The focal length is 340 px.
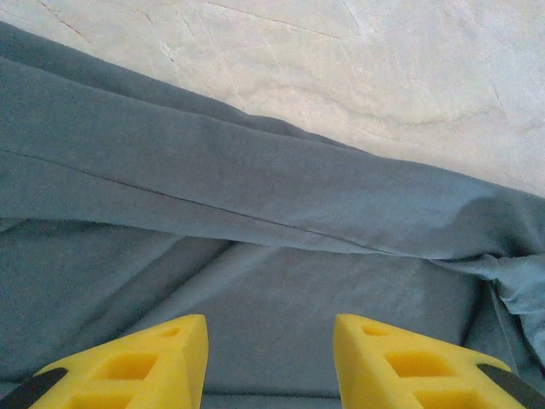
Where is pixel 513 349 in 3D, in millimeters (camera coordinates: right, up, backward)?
(225, -132, -303)

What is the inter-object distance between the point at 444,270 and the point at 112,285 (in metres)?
0.256

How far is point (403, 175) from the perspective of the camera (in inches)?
9.61

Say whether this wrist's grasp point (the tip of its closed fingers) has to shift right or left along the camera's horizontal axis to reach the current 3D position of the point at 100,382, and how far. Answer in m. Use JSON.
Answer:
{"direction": "left", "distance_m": 0.031}

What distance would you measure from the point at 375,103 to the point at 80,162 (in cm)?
21.0

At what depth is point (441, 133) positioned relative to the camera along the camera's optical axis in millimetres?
287

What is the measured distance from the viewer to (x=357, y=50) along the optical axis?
256 millimetres

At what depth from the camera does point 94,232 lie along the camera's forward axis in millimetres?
184

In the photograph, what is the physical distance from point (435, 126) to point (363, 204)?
11.3cm

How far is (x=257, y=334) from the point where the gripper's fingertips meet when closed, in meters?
0.138

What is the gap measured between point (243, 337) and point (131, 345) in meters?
0.157

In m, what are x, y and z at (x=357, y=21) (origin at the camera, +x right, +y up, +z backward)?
(0.069, 0.142, -0.257)

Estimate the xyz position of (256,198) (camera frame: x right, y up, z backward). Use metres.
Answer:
(-0.007, 0.004, -0.208)

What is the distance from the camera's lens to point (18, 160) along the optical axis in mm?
156

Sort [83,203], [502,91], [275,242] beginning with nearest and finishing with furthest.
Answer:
[83,203] < [275,242] < [502,91]

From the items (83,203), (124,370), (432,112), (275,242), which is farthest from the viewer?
(432,112)

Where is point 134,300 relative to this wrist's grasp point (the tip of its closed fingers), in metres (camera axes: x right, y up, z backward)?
(-0.078, -0.020, -0.101)

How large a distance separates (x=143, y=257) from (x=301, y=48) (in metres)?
0.179

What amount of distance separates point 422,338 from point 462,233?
9.35 inches

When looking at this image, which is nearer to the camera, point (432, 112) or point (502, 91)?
point (432, 112)

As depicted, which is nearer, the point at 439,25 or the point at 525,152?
the point at 439,25

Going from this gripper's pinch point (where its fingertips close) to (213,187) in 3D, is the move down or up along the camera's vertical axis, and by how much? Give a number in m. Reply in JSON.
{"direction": "up", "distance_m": 0.046}

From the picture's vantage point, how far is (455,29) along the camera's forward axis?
0.295 m

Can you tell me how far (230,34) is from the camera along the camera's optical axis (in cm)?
21.9

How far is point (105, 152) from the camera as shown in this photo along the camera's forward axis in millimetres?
172

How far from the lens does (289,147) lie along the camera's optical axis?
0.213 m

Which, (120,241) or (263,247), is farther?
(263,247)
